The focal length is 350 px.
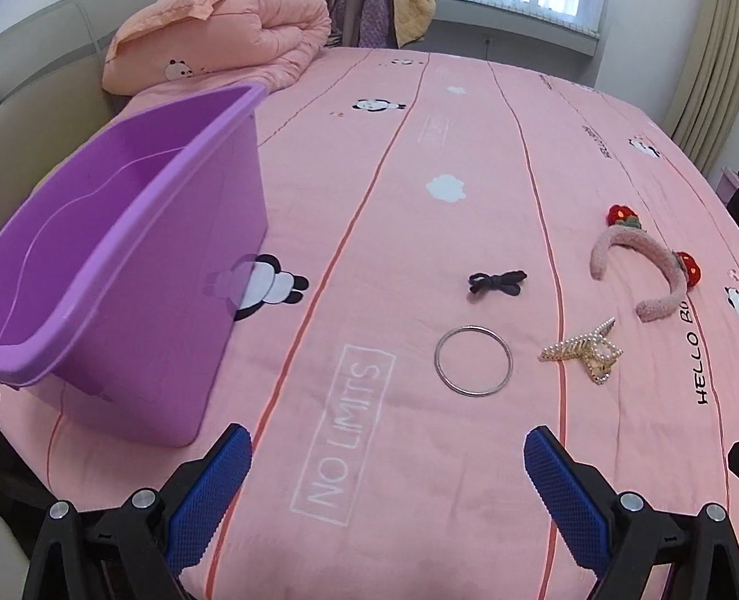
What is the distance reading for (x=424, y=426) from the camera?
26.3cm

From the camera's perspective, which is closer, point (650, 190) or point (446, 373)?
point (446, 373)

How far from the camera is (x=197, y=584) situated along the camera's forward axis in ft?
0.565

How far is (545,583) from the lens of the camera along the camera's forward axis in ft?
0.548

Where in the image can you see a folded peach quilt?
[219,33]

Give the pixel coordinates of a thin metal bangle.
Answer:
(473, 362)

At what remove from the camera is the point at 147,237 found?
0.168 meters

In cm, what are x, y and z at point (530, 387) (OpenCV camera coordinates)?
(14.5, 7.8, 28.1)

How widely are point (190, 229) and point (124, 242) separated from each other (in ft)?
0.282

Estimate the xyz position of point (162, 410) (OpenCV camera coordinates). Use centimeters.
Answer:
(-15.1, 7.5, 20.6)

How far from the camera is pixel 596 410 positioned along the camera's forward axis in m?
0.260

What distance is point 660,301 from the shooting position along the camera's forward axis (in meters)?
0.309

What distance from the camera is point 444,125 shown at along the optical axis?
651 mm

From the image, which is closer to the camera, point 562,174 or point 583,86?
point 562,174

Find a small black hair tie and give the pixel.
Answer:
(495, 283)

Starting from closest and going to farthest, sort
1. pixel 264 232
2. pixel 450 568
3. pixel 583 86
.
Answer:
pixel 450 568 < pixel 264 232 < pixel 583 86

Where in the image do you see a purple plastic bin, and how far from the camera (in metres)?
[107, 269], 0.129 metres

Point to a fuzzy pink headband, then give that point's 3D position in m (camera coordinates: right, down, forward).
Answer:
(641,269), at (0.382, -0.053, 0.377)

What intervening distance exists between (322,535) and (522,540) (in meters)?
0.151

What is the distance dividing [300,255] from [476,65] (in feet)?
4.121

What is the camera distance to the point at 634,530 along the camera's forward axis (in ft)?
0.150

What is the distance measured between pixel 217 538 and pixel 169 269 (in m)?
0.201

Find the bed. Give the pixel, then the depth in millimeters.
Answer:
[501,517], 208 millimeters
